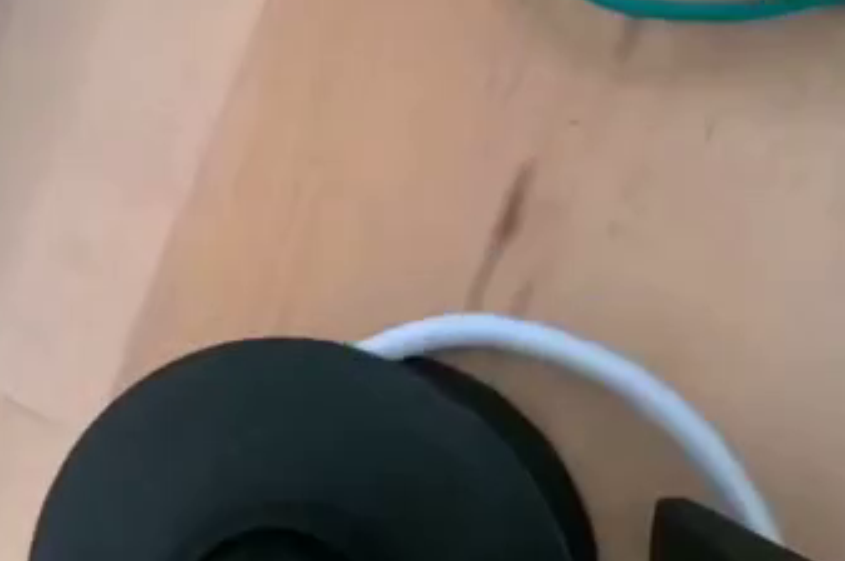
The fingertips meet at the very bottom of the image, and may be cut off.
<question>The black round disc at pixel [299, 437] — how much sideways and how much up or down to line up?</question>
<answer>left: 0.9 inches / up: 0.9 inches</answer>
